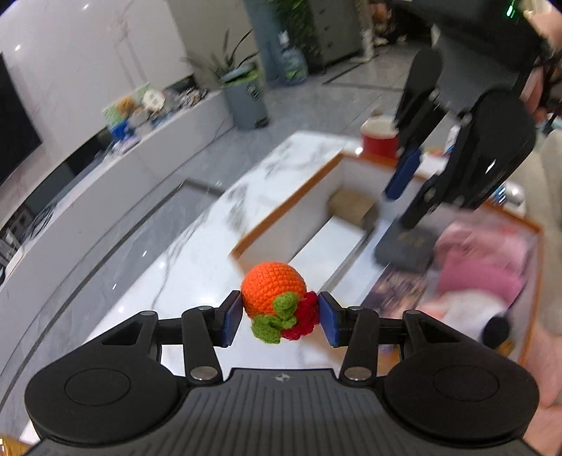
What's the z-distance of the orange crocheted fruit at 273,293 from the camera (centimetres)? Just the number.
12.6
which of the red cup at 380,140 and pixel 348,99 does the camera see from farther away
pixel 348,99
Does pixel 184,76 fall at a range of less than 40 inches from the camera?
no
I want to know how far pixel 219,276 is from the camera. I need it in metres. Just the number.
0.372
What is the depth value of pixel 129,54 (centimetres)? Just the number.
100.5
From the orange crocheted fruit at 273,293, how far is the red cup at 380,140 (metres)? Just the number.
0.328
